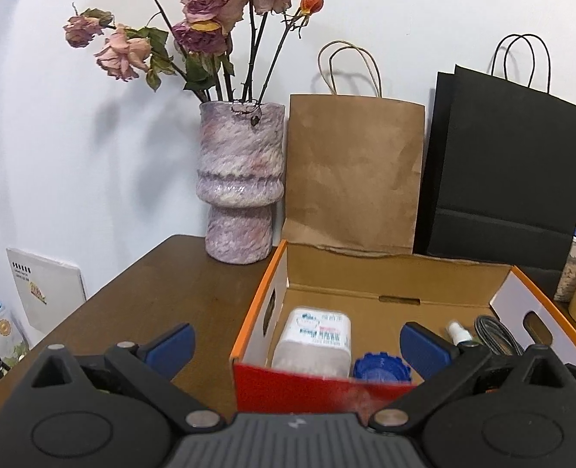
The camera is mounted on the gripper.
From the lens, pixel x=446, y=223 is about 41 cm away.
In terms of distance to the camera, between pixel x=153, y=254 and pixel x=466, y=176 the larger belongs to pixel x=153, y=254.
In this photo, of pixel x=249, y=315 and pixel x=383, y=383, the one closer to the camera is pixel x=383, y=383.
